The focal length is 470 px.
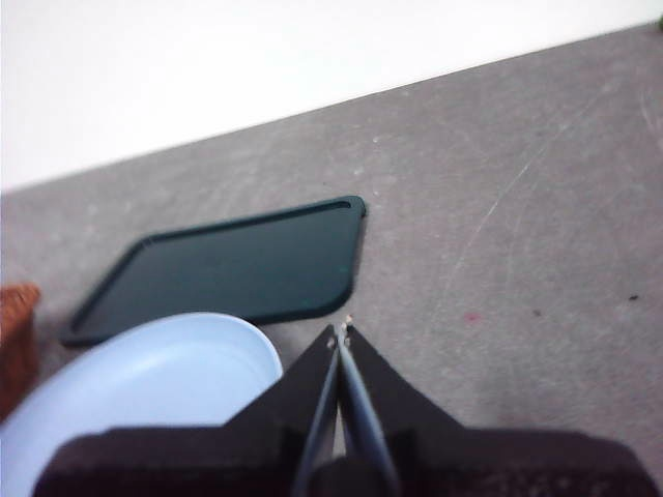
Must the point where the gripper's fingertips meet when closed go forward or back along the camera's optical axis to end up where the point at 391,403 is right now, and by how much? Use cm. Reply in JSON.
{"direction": "back", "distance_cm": 3.6}

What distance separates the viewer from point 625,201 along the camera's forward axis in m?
0.341

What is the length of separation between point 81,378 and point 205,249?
0.166 m

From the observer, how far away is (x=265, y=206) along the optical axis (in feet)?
1.689

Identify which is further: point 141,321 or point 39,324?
point 39,324

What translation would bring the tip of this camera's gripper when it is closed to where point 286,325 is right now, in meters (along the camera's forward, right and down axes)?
(0.220, -0.040, 0.028)

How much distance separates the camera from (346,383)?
10.9 cm

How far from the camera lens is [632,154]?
0.388 metres

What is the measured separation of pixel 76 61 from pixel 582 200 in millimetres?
792

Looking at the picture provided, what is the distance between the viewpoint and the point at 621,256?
29.8cm

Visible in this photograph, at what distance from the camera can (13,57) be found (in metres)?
0.779

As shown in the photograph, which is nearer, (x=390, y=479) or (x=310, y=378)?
(x=390, y=479)

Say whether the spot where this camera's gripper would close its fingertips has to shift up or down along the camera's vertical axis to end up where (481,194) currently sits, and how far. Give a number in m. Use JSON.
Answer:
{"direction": "up", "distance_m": 0.076}

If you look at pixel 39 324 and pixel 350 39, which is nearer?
pixel 39 324

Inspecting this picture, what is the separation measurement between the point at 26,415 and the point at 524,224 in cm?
37.6

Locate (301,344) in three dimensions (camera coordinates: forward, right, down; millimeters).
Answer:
(322, -26, 67)

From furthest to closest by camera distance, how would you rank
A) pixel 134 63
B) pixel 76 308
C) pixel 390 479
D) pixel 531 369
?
pixel 134 63 > pixel 76 308 > pixel 531 369 > pixel 390 479

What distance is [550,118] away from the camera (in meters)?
0.488

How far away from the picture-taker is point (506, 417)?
0.233m

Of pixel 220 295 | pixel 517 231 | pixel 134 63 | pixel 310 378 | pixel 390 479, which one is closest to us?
pixel 390 479

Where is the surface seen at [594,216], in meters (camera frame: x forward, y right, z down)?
(0.337, 0.182, -0.022)

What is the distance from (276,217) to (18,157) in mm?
707

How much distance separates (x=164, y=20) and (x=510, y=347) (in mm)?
709

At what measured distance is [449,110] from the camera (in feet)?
1.948

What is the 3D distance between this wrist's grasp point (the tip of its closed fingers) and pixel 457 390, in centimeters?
15.4

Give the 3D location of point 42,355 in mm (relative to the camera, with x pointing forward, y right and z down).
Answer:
(406, -257, 94)

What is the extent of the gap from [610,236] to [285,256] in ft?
0.814
